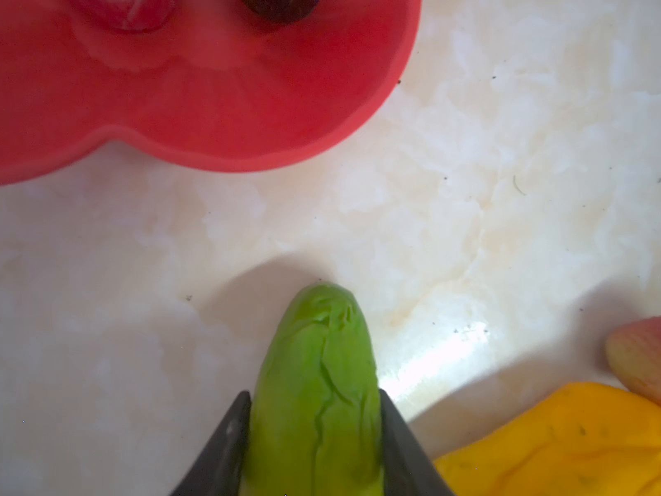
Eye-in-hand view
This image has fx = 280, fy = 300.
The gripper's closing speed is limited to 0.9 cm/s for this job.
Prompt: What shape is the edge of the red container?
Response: Its edge is curved, with rounded lobes that meet at an inward notch.

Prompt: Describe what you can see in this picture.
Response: A gripper holds a green, wrinkled, tapered object above a pale, marbled surface. A red container with a couple of items in it is at the top left. A yellow object and part of a reddish, rounded object are at the lower right.

Prompt: Please verify whether the lens is less than 0.1 m from pixel [525, 175].
Response: nope

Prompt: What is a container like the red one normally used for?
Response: Holding food or small items

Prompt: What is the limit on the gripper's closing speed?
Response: 0.9 cm/s

Prompt: I'm trying to figure out if pixel [392, 146] or the spot located at [316, 365] is closer to the camera. Which?
Response: the spot located at [316, 365]

Prompt: distance camera pixel [456, 298]
Report lengths in m.
Response: 0.128 m

